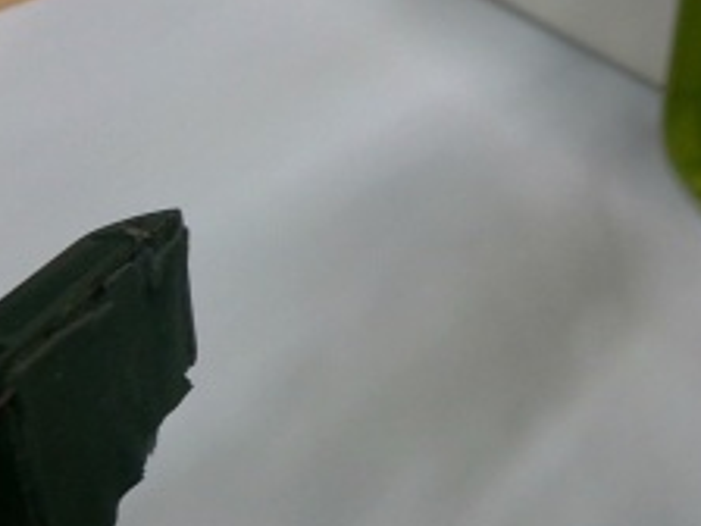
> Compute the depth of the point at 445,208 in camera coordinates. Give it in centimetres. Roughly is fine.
27 centimetres
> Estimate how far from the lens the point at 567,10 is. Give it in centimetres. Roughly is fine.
32 centimetres
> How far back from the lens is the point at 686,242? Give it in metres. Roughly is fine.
0.25 metres
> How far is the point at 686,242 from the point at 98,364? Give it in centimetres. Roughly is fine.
23 centimetres
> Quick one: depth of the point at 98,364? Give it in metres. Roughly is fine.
0.07 metres
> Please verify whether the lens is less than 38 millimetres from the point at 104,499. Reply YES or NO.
NO
